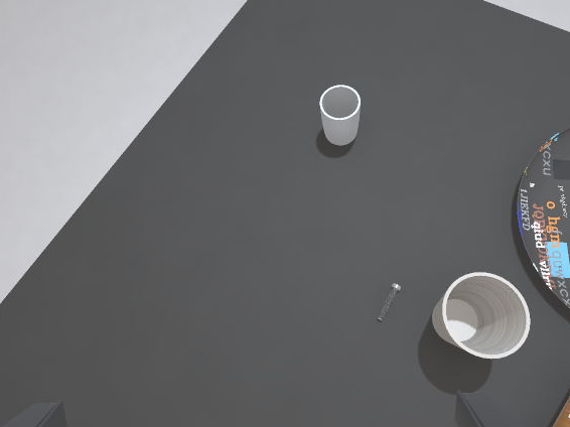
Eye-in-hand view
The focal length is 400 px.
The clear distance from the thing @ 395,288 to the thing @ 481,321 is 0.039 m.
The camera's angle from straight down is 20°.
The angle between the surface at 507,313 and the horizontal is 84°.
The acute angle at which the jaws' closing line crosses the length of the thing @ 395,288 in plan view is 58°.
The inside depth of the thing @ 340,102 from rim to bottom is 0.064 m.
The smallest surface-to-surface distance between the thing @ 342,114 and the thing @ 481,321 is 0.204 m.
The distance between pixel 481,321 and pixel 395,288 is 0.091 m.
